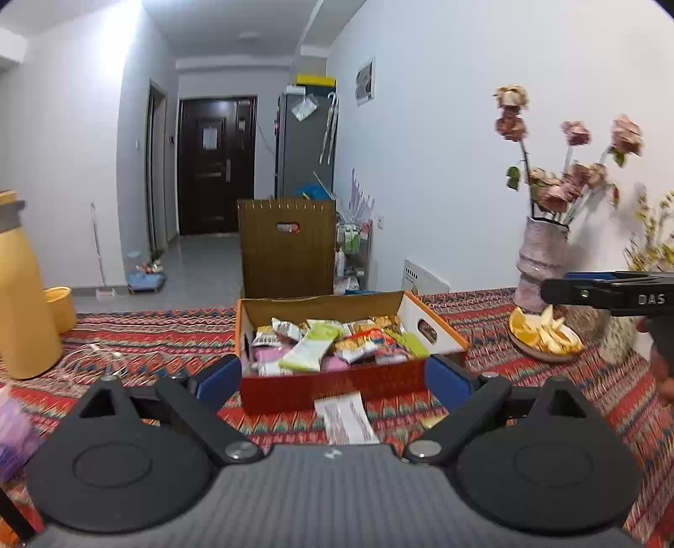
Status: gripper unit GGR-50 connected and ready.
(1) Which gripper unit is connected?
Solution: Unit GGR-50.
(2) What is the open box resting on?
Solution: The open box is resting on a table covered with a patterned cloth.
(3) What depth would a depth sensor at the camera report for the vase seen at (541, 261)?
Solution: 0.67 m or so.
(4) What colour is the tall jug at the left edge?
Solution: The jug is yellow.
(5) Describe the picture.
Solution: A gripper faces a cloth-covered table holding an open box of packaged snacks, a plate of yellow pieces and a vase of flowers, with a hallway and a dark door behind.
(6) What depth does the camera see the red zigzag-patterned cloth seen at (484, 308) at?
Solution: Its depth is about 0.74 m.
